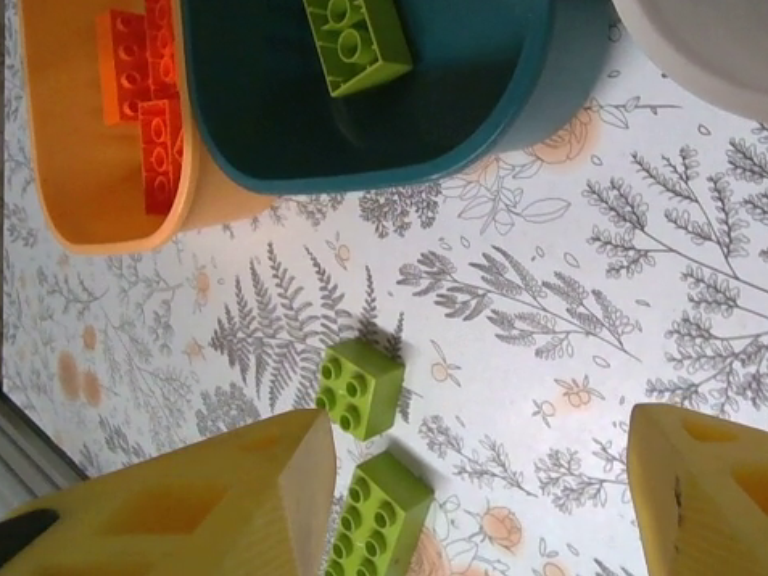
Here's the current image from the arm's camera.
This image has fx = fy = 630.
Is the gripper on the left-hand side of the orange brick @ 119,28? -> No
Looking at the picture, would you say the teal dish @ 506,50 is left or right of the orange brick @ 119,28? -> right
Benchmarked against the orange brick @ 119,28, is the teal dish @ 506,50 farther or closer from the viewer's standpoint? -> closer
